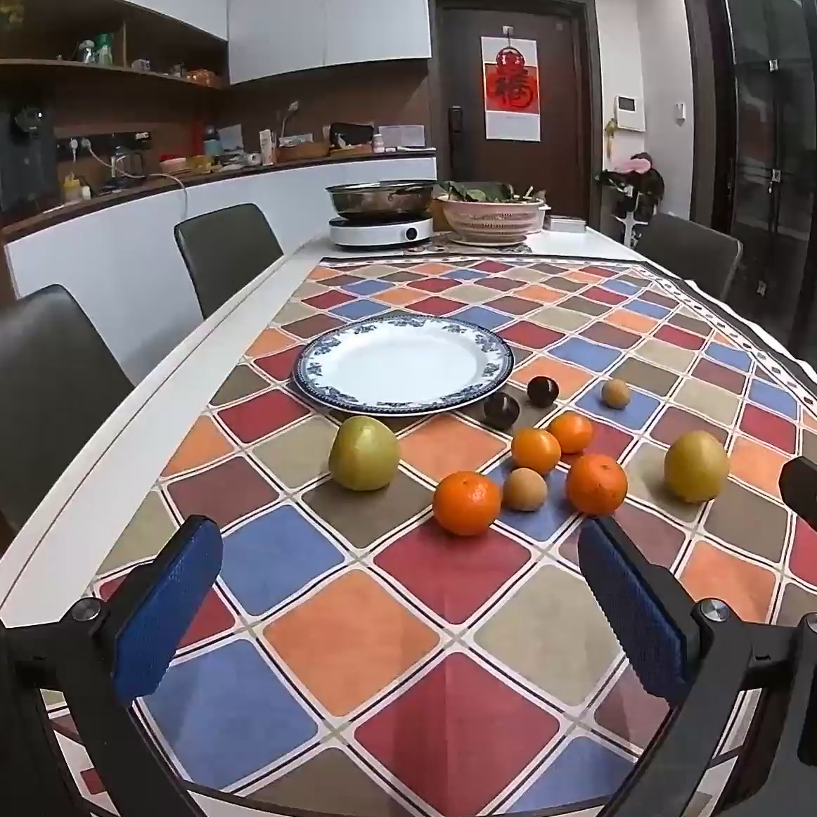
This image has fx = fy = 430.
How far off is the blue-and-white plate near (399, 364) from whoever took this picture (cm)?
~44.1 centimeters

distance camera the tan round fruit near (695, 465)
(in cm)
~23.3 centimeters

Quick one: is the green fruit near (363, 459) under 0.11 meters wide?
yes

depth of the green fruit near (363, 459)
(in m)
~0.264 meters

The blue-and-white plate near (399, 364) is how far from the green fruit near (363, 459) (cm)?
~19.2 centimeters

